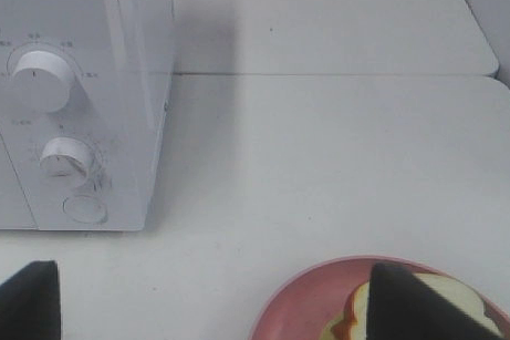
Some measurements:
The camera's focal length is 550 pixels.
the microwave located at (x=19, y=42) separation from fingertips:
275 mm
